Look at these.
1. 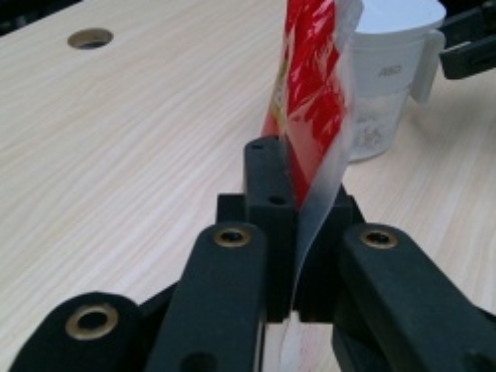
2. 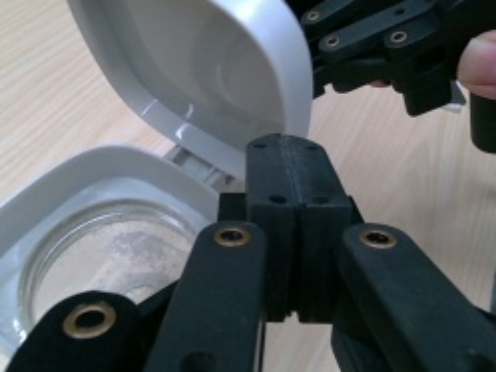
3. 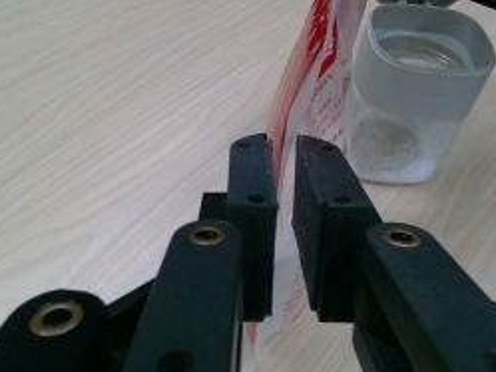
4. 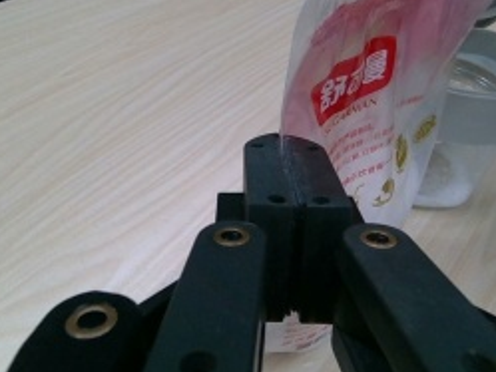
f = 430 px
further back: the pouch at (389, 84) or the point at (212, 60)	The point at (212, 60)
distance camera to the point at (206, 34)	45 cm
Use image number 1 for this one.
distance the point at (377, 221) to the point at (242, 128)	14 cm
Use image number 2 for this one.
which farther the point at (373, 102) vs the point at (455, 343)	The point at (373, 102)
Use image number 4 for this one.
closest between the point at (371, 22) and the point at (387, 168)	The point at (371, 22)
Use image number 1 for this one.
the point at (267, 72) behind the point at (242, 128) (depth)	6 cm
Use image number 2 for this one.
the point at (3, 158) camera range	29 cm
